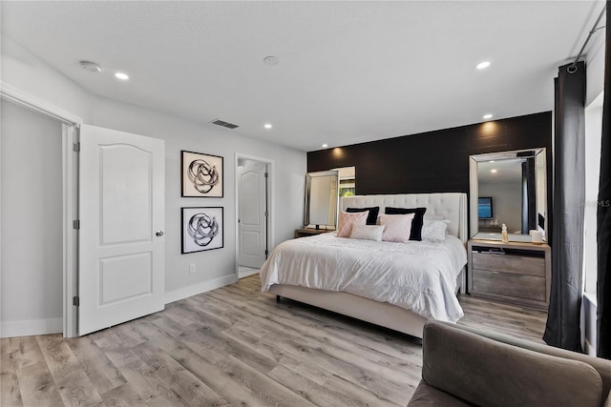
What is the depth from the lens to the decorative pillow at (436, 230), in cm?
355.5
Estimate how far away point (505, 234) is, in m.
3.479
